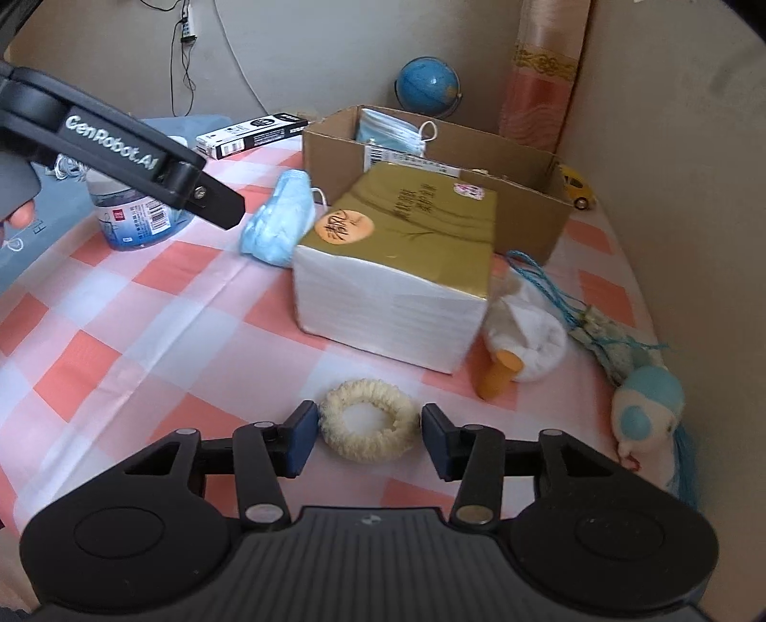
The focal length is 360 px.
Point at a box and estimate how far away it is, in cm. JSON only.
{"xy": [392, 271], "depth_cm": 15.7}
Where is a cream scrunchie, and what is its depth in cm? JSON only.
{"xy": [378, 446], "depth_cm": 14.1}
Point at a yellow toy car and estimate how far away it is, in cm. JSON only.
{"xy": [580, 193], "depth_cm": 37.4}
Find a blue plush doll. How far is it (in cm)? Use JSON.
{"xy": [647, 405], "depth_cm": 14.3}
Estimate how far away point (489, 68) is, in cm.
92.1
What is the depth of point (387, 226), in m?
0.179
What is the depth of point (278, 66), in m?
1.088
